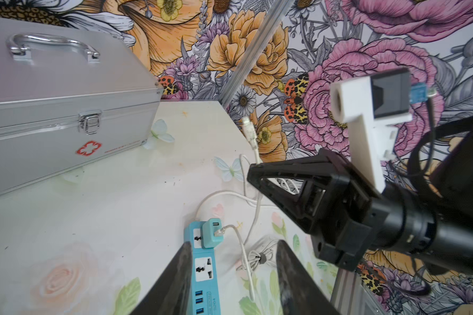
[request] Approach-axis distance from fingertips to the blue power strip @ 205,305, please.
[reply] Approx. 0.092 meters.
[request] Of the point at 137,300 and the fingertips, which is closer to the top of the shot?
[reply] The fingertips are closer to the top edge than the point at 137,300.
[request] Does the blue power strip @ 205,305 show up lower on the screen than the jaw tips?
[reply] Yes.
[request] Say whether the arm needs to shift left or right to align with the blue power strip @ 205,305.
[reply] Hmm, left.
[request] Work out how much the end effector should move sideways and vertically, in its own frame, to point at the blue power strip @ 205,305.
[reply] It's 0.050 meters to the left and 0.257 meters down in the gripper's frame.
